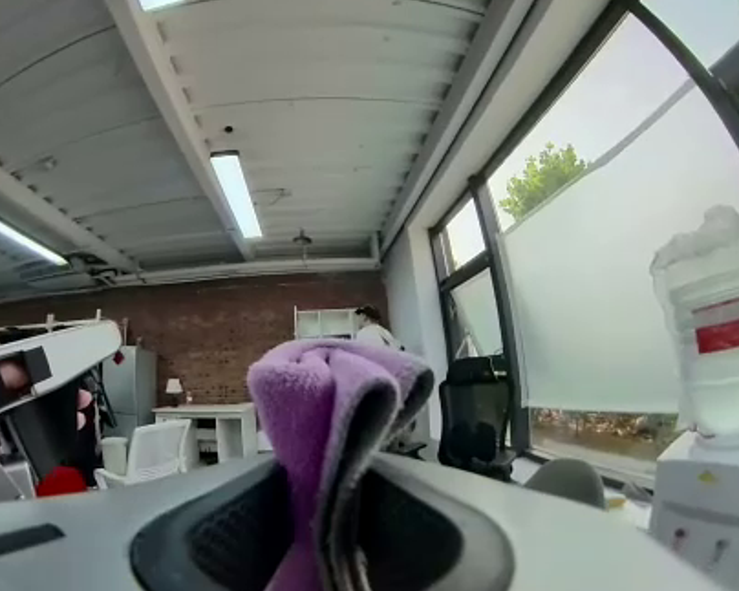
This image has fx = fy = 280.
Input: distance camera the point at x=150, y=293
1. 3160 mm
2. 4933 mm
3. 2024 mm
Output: 1. 3160 mm
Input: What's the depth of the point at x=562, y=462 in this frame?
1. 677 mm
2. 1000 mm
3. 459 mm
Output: 1. 677 mm
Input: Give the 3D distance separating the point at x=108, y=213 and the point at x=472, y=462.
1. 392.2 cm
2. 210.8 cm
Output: 1. 392.2 cm
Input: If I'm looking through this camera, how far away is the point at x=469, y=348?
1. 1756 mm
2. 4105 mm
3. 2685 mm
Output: 3. 2685 mm
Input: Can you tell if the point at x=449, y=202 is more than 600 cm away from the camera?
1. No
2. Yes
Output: 1. No
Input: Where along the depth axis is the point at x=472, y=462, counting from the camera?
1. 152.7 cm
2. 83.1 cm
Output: 1. 152.7 cm
